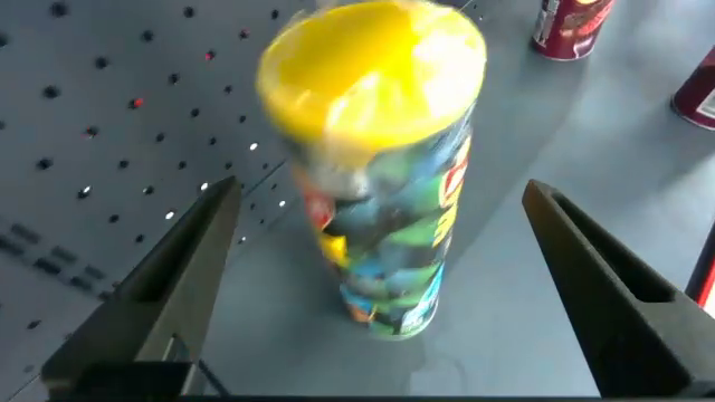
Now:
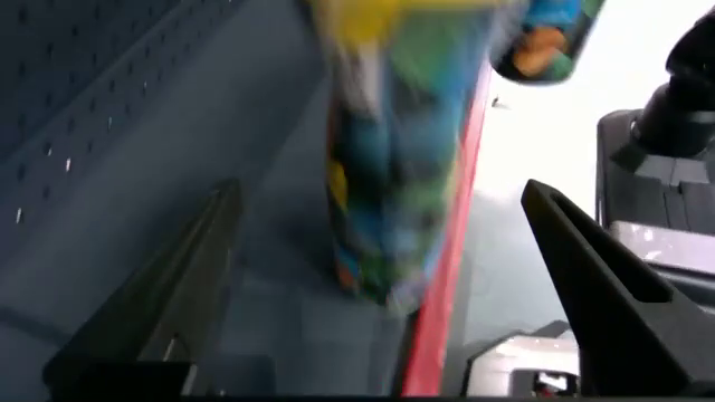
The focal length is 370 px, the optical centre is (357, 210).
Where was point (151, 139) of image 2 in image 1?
hidden
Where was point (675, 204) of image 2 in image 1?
out of view
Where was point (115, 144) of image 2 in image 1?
[296, 201]
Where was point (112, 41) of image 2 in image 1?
hidden
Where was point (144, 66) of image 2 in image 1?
hidden
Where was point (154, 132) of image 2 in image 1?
hidden
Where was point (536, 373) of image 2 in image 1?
out of view
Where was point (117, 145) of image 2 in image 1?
[298, 203]
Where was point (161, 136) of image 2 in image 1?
hidden
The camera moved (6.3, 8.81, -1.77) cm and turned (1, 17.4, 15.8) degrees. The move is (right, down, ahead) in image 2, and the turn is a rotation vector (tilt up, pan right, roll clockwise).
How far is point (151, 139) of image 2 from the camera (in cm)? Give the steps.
In image 1: hidden, so can't triangulate
Estimated depth ≈ 34.0 cm
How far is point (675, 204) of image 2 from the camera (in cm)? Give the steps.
In image 1: out of view, so can't triangulate
Estimated depth ≈ 45.4 cm
